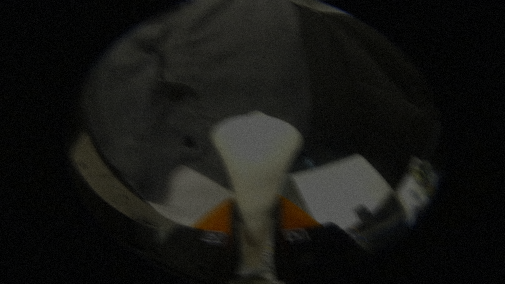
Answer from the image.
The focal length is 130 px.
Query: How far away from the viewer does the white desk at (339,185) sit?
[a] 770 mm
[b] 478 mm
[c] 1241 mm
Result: b
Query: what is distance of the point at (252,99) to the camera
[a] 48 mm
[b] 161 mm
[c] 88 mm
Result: b
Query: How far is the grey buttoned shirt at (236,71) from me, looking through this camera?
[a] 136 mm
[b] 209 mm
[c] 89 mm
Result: a
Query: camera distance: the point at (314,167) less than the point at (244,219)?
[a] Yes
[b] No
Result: b
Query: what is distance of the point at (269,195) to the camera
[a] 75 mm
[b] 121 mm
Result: b
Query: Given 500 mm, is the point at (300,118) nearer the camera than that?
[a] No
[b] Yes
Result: b
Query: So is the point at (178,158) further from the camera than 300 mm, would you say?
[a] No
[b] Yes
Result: a
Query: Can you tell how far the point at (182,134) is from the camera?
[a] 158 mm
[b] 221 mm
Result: a
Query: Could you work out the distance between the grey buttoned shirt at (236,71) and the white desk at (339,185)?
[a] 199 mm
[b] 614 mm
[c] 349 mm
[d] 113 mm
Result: b
